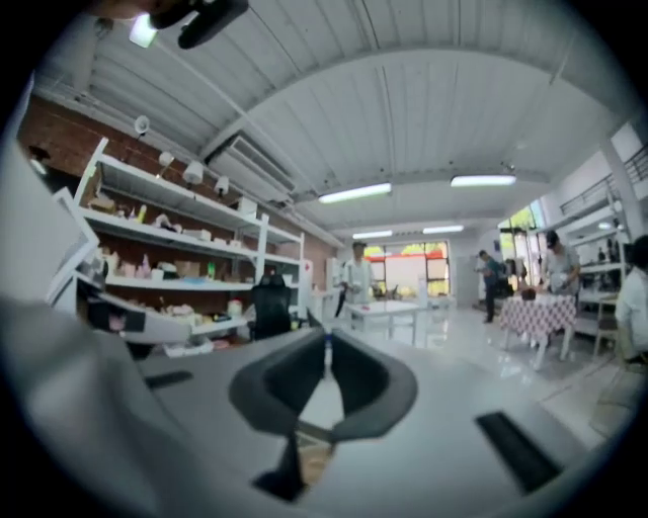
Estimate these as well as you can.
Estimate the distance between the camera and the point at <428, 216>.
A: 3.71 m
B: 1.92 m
A
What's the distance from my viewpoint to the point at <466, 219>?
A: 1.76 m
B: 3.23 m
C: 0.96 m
B
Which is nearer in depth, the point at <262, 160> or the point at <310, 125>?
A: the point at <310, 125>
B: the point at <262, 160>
A
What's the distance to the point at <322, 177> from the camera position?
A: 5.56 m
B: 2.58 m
B
